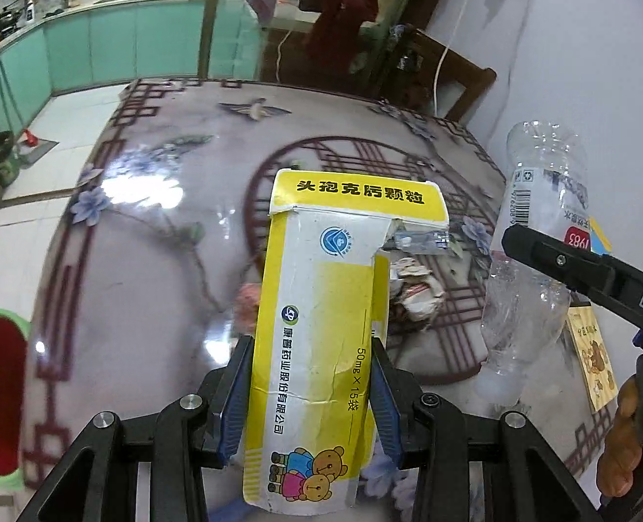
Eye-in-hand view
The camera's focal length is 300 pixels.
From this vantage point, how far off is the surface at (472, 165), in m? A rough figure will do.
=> 0.63 m
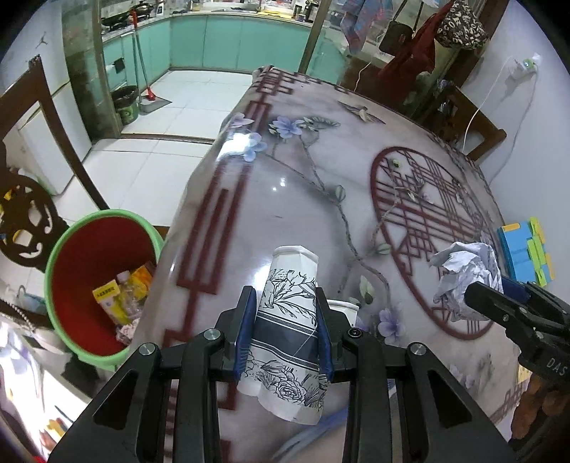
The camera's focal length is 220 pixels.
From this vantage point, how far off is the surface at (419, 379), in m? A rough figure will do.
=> 0.05 m
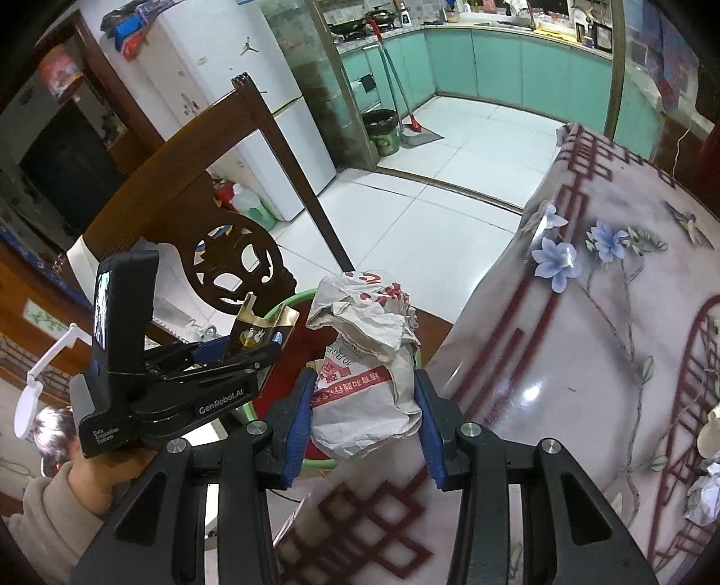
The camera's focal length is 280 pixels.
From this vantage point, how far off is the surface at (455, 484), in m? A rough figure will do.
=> 0.06 m
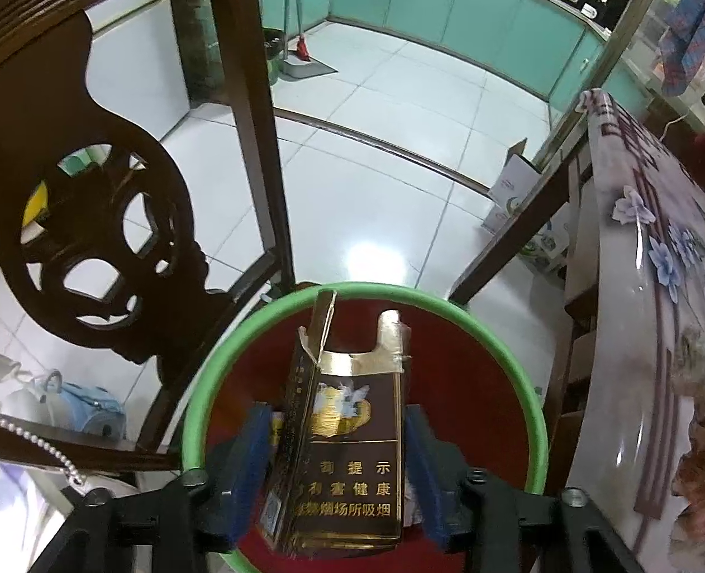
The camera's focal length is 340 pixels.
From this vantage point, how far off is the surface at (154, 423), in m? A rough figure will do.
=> 0.34 m
